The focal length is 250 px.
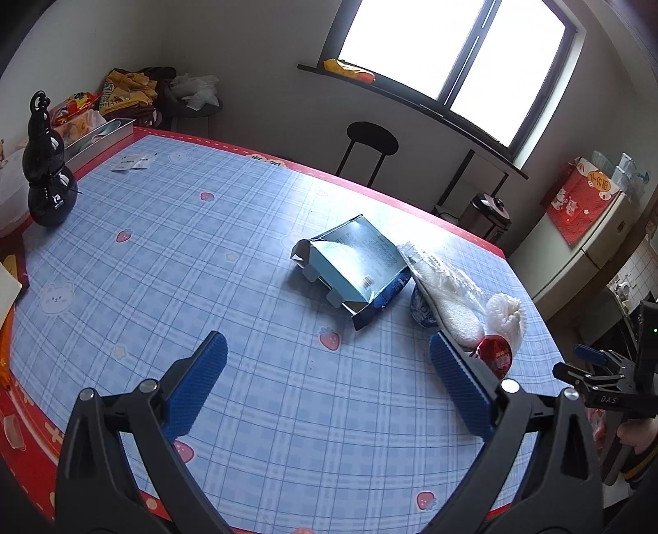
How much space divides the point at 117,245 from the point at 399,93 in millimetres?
1382

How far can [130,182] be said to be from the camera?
1.136 ft

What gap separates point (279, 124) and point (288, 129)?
0.051 meters

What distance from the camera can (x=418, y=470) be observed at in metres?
0.196

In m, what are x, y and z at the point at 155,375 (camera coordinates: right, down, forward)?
(-0.170, 0.109, 0.186)

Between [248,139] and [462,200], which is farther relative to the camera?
[462,200]

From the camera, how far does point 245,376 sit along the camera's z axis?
224 millimetres

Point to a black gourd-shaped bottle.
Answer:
(47, 173)

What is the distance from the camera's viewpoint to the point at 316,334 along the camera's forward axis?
0.936ft

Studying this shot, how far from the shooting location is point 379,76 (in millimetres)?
1029

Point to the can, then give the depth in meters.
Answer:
(496, 357), 0.287 meters

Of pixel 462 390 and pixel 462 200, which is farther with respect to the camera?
pixel 462 200

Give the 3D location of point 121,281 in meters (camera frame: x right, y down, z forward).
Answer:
(-0.255, 0.021, 0.232)

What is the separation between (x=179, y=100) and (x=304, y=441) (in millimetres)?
1161

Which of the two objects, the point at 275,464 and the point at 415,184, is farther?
the point at 415,184

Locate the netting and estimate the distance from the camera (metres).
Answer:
(508, 314), 0.284 metres

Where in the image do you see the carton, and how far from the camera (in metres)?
[356, 263], 0.351 metres

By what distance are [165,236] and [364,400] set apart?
0.331 meters

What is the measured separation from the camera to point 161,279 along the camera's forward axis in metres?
0.258

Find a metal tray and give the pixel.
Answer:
(101, 134)

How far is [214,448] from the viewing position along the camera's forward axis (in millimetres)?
164

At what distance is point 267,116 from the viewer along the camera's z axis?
3.573 ft
